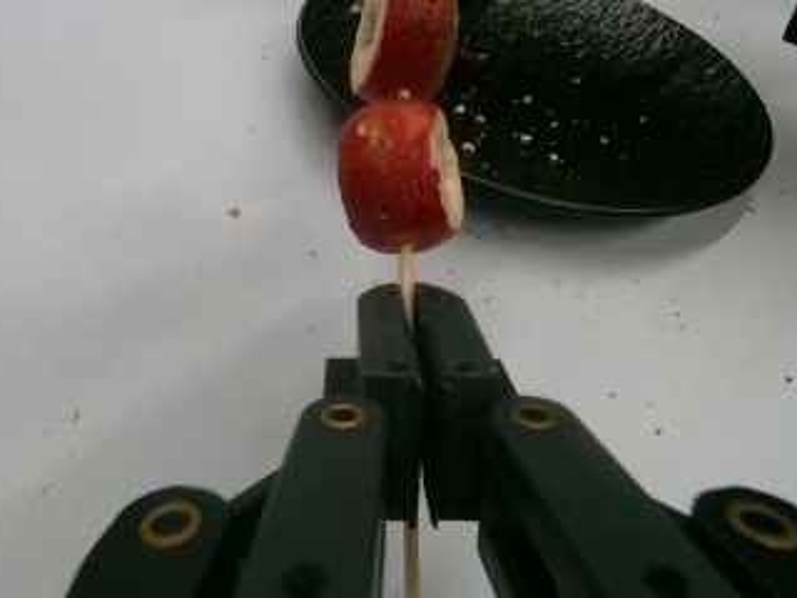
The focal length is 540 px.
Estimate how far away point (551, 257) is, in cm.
19.2
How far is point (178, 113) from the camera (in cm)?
21.9
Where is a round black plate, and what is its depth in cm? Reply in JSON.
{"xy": [608, 118], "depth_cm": 23.8}
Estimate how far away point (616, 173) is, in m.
0.207
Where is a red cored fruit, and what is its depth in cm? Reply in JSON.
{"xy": [397, 155], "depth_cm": 8.5}
